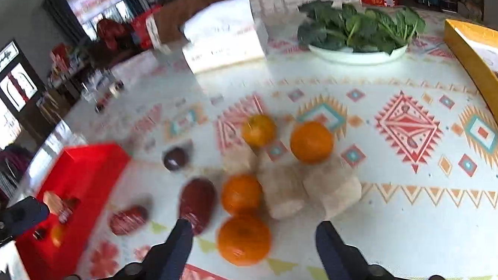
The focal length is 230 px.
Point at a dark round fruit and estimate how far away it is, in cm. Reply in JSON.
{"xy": [176, 159], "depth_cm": 22.8}
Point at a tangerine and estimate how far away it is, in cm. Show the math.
Position in the image: (242, 238)
Edges: (221, 225), (266, 255)
Span in pixels = √((266 − 221)² + (255 − 225)²) = 54 px
Physical span ≈ 3.5 cm
Distance = focal length × physical span ÷ span in pixels = 230 × 3.5 ÷ 54 = 14.9 cm
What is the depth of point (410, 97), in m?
0.203
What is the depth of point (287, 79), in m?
0.290
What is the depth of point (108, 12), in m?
4.145
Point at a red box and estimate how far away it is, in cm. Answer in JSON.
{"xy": [84, 172], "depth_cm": 31.9}
